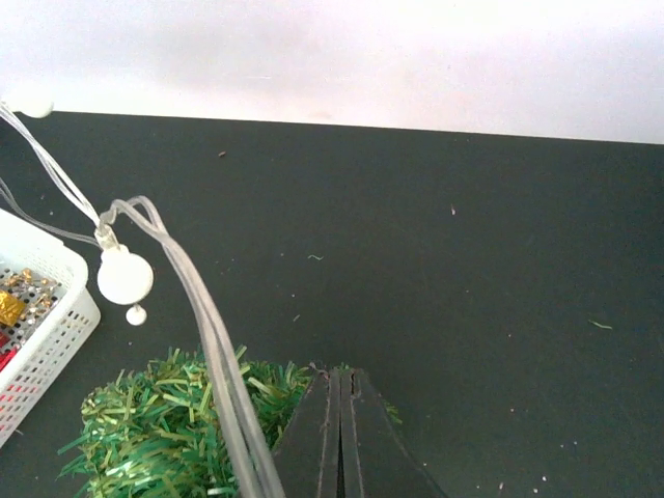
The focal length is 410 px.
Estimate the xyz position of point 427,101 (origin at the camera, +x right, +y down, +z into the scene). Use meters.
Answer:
(0.137, -0.205, 0.555)

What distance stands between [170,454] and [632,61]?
0.589 metres

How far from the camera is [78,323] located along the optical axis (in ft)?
1.458

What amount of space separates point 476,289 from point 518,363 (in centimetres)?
9.1

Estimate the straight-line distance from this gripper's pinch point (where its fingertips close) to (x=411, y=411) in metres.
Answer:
0.356

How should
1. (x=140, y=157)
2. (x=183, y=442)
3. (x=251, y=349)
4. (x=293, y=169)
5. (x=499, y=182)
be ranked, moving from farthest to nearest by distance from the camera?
(x=140, y=157) > (x=293, y=169) > (x=499, y=182) > (x=251, y=349) > (x=183, y=442)

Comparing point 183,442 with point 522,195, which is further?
point 522,195

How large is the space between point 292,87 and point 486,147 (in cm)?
28.8

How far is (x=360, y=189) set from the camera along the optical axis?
22.03 inches

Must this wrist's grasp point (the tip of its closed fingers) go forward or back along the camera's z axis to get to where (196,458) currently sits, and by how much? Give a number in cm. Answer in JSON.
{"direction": "forward", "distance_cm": 8.4}

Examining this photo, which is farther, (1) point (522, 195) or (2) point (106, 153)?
(2) point (106, 153)

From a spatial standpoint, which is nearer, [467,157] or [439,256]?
[439,256]

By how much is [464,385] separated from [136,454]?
1.103ft

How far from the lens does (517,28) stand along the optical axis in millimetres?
449

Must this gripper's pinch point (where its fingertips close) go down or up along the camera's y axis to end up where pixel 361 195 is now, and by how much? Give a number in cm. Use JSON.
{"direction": "up", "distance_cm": 10.8}

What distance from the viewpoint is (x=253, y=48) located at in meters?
0.529

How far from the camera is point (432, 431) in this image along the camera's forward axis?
0.405 m

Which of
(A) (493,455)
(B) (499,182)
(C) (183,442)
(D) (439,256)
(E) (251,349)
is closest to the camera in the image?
(C) (183,442)

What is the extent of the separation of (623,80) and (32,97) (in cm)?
58.7

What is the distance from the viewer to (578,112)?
530 mm

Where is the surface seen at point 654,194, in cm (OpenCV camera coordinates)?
(41.6, -7.1, 51.2)

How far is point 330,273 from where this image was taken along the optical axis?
1.646 feet

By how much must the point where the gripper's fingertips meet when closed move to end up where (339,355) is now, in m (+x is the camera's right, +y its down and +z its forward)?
(0.010, 0.083, 0.355)

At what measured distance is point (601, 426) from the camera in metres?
0.392

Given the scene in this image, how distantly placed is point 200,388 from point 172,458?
35 millimetres

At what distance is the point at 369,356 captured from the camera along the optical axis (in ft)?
1.467

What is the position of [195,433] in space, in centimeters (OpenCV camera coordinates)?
(-6.0, 8.3, 18.4)
